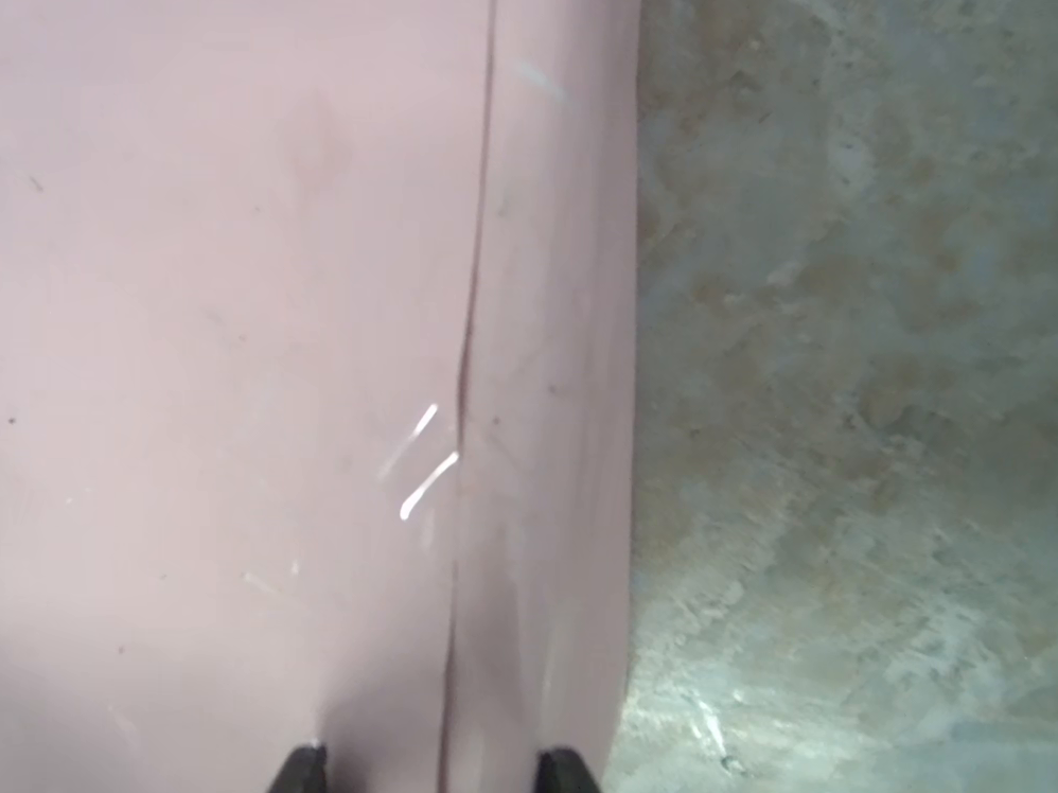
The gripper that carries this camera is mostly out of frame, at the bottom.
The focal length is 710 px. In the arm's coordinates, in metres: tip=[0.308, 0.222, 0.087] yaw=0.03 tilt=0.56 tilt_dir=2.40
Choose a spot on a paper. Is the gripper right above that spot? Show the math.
Paper: at (152, 242)
Spot straight below the gripper: (425, 789)
Error right in the image ~ -0.038 m
Error up in the image ~ 0.068 m
Image right, in the arm's axes = (cos(yaw), sin(yaw)) = (cos(0.03), sin(0.03)) = (1.000, 0.030)
Image up, in the arm's axes = (-sin(yaw), cos(yaw)) = (-0.030, 1.000)
Move = error right * image right + error up * image up = -0.038 * (1.000, 0.030) + 0.068 * (-0.030, 1.000) = (-0.040, 0.067) m
Goal = tip + move = (0.308, 0.222) + (-0.040, 0.067) = (0.268, 0.289) m
Distance to move = sqrt((-0.040)**2 + 0.067**2) = 0.078 m
Lined up (within 0.02 m)? 0.078 >= 0.02, so no
